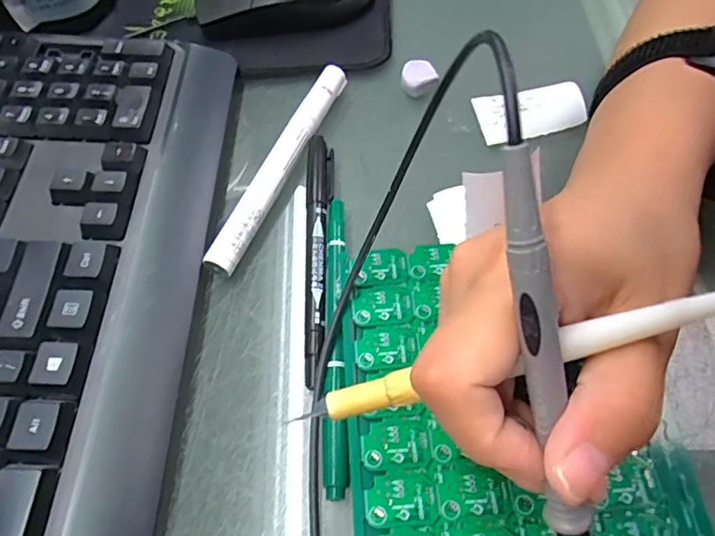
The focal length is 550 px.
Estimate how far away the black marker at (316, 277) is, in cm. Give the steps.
Edges: (316, 134), (313, 387)
True size across the view ≈ 12.2 cm
Apparent size = √((316 - 313)² + (387 - 134)²) = 253 px
Depth = focal length × true size / apparent size = 550 × 12.2 / 253 = 26.5 cm
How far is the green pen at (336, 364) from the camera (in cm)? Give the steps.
Edges: (336, 199), (334, 501)
True size across the view ≈ 13.2 cm
Apparent size = √((336 - 334)² + (501 - 199)²) = 302 px
Depth = focal length × true size / apparent size = 550 × 13.2 / 302 = 24.0 cm
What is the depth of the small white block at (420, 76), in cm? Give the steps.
Edges: (418, 59), (418, 97)
True size across the view ≈ 2.3 cm
Apparent size = 97 - 59 = 38 px
Depth = focal length × true size / apparent size = 550 × 2.3 / 38 = 33.3 cm
